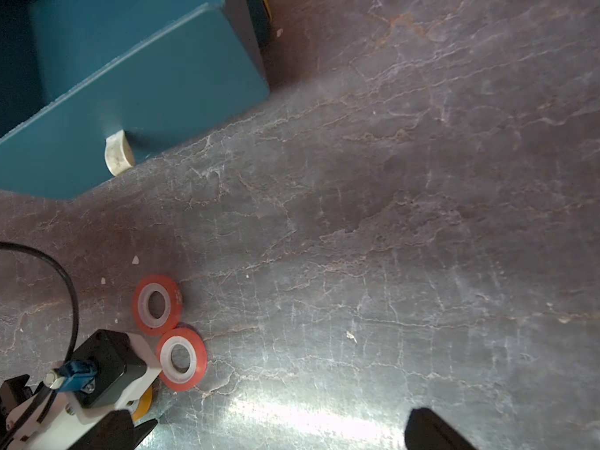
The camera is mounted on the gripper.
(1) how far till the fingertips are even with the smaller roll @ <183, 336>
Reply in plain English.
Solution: Moving straight along its axis, the tool tip reaches the level of the smaller roll @ <183, 336> after 15.0 cm.
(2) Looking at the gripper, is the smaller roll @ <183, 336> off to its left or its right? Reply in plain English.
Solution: For alignment with the smaller roll @ <183, 336>, the direction of travel is left.
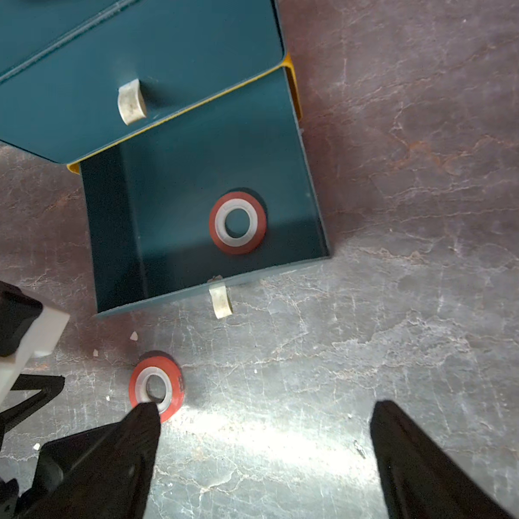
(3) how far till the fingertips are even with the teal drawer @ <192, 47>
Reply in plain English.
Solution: Moving straight along its axis, the tool tip reaches the level of the teal drawer @ <192, 47> after 12.9 cm.
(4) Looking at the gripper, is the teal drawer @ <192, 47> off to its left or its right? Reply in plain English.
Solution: For alignment with the teal drawer @ <192, 47>, the direction of travel is left.
